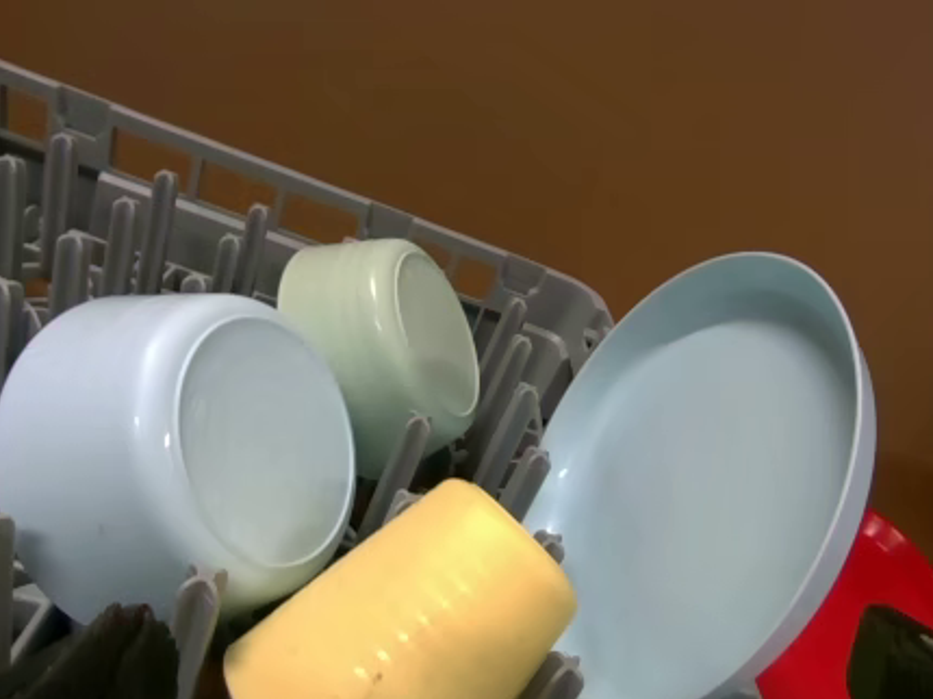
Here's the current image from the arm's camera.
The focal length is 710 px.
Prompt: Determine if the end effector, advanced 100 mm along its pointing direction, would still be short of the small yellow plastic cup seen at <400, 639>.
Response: No.

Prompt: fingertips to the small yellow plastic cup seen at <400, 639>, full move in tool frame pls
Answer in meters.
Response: left by 0.029, down by 0.068 and forward by 0.067

